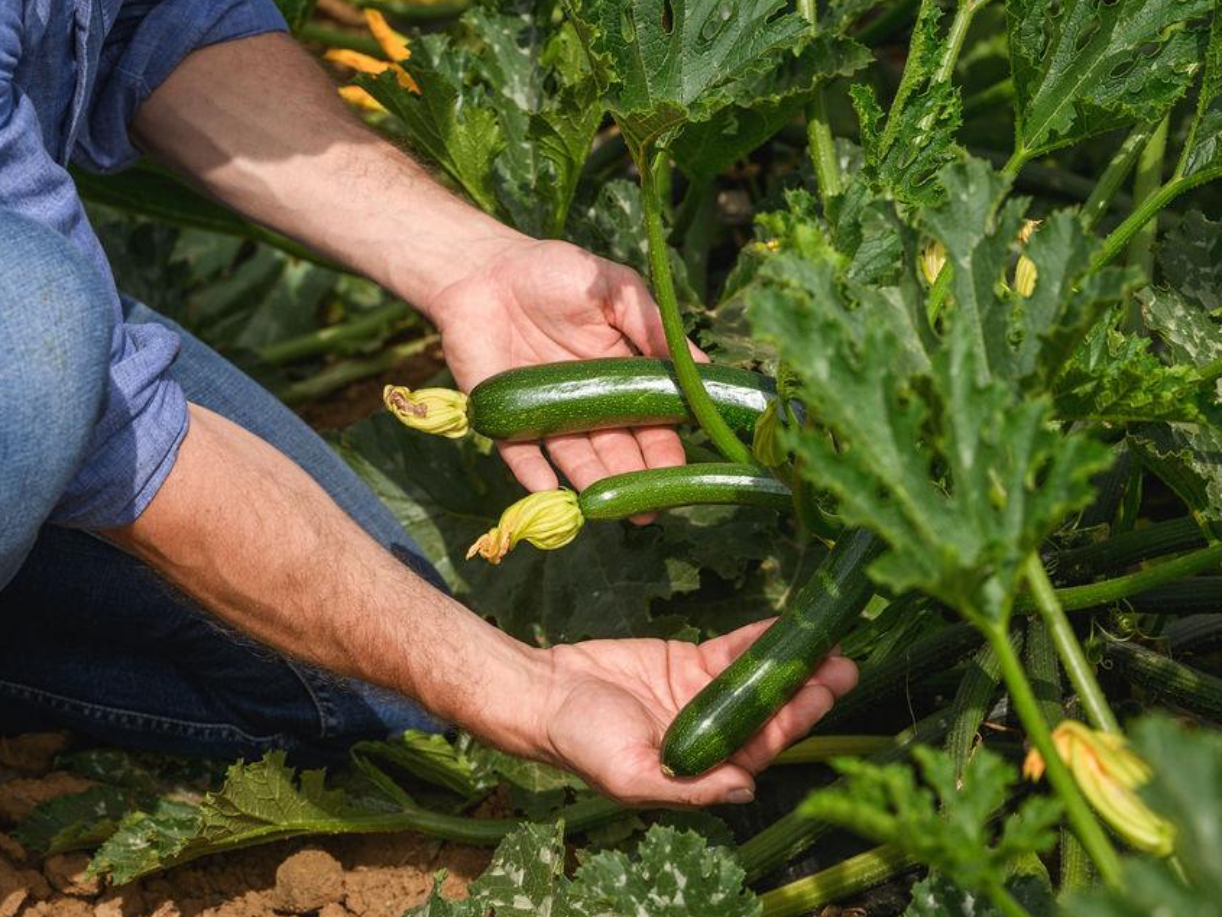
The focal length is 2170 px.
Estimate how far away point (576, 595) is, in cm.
148.3
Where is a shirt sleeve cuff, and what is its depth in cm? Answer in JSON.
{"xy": [129, 433], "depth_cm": 121.5}
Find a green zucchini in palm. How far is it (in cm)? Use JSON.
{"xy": [580, 399], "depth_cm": 133.0}
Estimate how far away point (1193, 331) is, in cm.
127.3
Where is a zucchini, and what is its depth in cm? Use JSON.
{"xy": [624, 501], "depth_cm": 130.2}
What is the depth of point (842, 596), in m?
1.226
